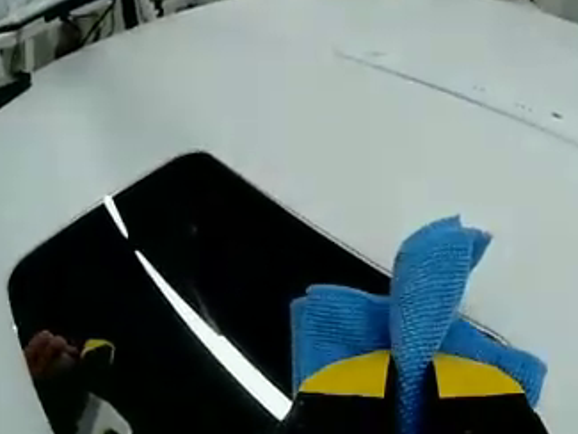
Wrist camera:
Measure pixel (285, 16) to the blue cleaning cloth at (415, 296), straight line.
[1] 533 millimetres [2] 197 millimetres [3] 324 millimetres [4] 120 millimetres
[1]
From the camera, how far is the blue cleaning cloth at (415, 296)?
[1] 111 millimetres [2] 73 millimetres
[1]
Camera-to-pixel (562, 273) range?
[1] 37 millimetres [2] 73 millimetres [3] 19 millimetres [4] 143 millimetres
[4]
What depth does the camera see pixel (228, 344) at?
[1] 532 millimetres [2] 342 millimetres [3] 220 millimetres [4] 142 millimetres
[4]
Which is farther away in this picture, pixel (189, 333) or pixel (285, 16)?
[1] pixel (285, 16) [2] pixel (189, 333)
[1]
How much distance lies between pixel (447, 289) and pixel (189, 283), point to point?
[1] 155 millimetres [2] 111 millimetres
[2]
What's the z-distance of pixel (447, 289) from the camera?
[1] 112 millimetres [2] 71 millimetres
[1]
How far off is pixel (518, 155) from whoever took this picture?
[1] 214 millimetres [2] 322 millimetres
[1]
